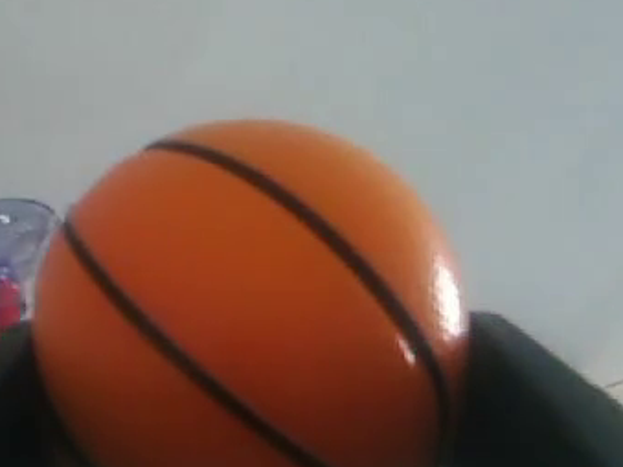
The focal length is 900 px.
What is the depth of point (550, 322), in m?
0.603
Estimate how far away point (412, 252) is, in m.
0.109
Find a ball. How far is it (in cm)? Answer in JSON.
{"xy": [249, 328], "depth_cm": 10.0}
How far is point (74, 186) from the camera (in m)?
0.229
